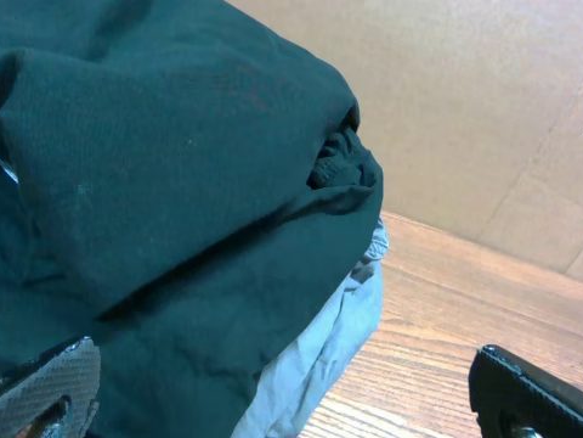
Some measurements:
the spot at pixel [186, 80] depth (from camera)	5.9 inches
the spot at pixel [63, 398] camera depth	3.2 inches
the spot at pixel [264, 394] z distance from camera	7.6 inches
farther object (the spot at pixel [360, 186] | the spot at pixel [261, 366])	the spot at pixel [360, 186]
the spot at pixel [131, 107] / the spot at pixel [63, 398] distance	3.6 inches
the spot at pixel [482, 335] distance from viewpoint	16.4 inches
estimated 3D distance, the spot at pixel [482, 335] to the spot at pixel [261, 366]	12.6 inches
